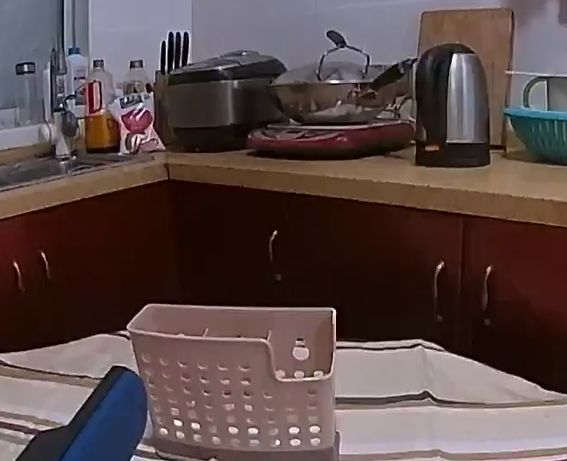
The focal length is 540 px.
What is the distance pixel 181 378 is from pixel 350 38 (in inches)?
49.42

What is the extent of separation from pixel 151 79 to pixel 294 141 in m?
0.658

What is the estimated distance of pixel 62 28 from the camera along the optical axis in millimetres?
1658

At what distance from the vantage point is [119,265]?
1149mm

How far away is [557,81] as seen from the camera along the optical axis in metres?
0.959

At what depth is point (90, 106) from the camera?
145.4cm

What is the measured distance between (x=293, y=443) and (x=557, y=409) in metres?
0.295

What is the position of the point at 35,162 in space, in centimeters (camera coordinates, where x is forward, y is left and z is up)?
(136.2, 69.2, 18.0)

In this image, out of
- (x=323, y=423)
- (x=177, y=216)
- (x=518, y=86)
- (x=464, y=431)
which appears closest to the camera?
(x=323, y=423)

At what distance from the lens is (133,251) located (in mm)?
1171

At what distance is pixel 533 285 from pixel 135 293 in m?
0.846

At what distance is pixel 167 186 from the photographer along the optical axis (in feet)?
4.024

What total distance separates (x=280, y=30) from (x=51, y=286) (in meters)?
1.073

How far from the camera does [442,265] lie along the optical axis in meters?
0.819

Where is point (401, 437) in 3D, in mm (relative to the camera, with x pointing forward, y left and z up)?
(504, -115, -211)

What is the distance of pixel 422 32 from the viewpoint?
1302 millimetres

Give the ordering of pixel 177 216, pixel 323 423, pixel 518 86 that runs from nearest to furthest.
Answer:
1. pixel 323 423
2. pixel 518 86
3. pixel 177 216

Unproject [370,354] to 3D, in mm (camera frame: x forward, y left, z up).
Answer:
(706, -115, -169)

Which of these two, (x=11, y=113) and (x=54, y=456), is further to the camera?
(x=11, y=113)

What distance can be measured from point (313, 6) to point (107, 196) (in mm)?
874

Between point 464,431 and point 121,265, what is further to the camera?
point 121,265

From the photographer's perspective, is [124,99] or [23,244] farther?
[124,99]

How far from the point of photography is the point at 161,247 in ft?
4.052
